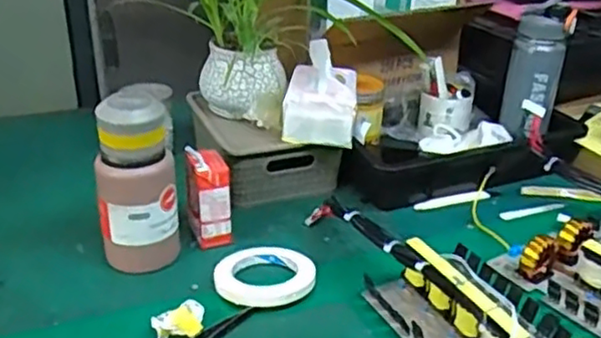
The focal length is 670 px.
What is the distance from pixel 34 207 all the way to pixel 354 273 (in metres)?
0.446

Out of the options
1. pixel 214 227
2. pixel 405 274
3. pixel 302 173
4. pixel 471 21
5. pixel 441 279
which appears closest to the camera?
pixel 441 279

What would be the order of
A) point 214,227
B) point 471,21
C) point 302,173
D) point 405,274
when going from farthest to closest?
point 471,21
point 302,173
point 214,227
point 405,274

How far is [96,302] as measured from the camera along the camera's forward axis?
726mm

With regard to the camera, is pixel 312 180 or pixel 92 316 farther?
pixel 312 180

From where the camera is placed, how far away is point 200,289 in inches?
29.36

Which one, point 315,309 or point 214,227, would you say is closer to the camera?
point 315,309

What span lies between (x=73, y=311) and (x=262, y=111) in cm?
36.5

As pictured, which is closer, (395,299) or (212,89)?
(395,299)

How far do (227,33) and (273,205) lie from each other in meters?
0.260

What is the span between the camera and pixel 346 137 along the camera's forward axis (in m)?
0.882

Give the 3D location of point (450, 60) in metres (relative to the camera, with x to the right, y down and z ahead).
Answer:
(0.269, -0.195, 1.199)

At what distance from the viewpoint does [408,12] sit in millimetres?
1105

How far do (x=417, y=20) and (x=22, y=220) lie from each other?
0.688 metres

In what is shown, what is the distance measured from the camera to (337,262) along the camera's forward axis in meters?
0.799

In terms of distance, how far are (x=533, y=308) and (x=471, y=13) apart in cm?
62.7

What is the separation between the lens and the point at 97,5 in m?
2.229

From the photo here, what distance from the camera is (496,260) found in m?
0.798

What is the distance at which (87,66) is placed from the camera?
4.054ft

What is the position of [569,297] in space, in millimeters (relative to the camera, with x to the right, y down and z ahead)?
(289, 138, 718)

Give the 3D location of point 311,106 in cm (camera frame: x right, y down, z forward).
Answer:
(1.4, -8.2, 87.6)

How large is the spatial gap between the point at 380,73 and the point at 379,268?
44.6 cm

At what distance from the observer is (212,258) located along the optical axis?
795mm
